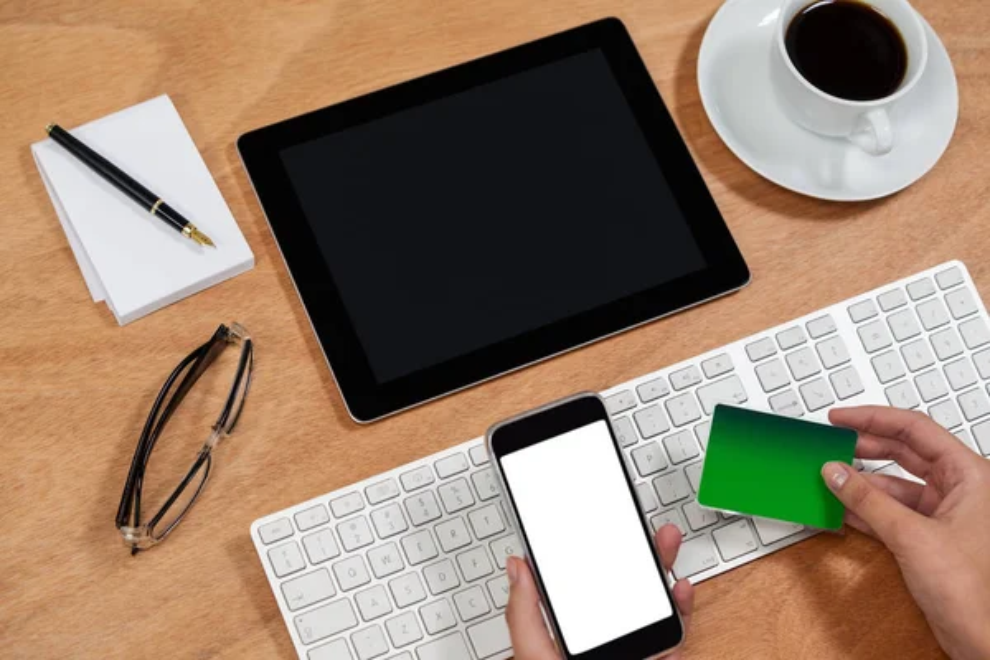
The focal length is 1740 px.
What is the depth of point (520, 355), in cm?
98.1
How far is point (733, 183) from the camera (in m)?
1.032
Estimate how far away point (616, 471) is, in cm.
90.9
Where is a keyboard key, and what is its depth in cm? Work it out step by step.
Position in the image: (325, 621)
Opposite edges: (297, 631), (353, 611)
Span in pixels = √((353 - 297)² + (631 - 611)²) = 59 px
True span ≈ 3.2 cm
Distance = focal length × true span / span in pixels = 1740 × 3.2 / 59 = 94.4 cm
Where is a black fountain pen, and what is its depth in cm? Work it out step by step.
Position in the image: (127, 185)
Opposite edges: (47, 127), (215, 246)
Span in pixels = √((215 - 47)² + (246 - 127)²) = 206 px
True span ≈ 11.6 cm
Distance = focal length × true span / span in pixels = 1740 × 11.6 / 206 = 98.0 cm
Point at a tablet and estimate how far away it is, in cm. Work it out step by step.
Position in the image: (490, 216)
Opposite edges: (287, 261), (698, 177)
Span in pixels = √((698 - 287)² + (261 - 177)²) = 419 px
True span ≈ 24.0 cm
Distance = focal length × true span / span in pixels = 1740 × 24.0 / 419 = 99.7 cm
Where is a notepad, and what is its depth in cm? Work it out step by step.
Position in the image: (131, 230)
Opposite edges: (94, 121), (187, 294)
Span in pixels = √((187 - 94)² + (294 - 121)²) = 196 px
True span ≈ 11.1 cm
Distance = focal length × true span / span in pixels = 1740 × 11.1 / 196 = 98.5 cm
